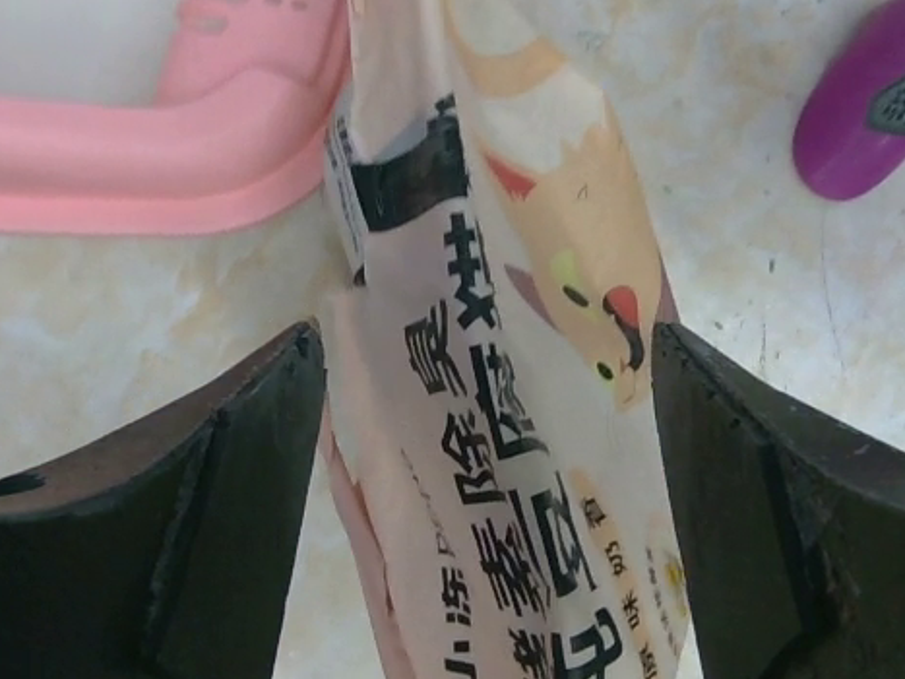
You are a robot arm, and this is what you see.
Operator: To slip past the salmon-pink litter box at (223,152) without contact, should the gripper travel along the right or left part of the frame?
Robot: right
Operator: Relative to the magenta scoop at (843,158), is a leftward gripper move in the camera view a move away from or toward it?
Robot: away from
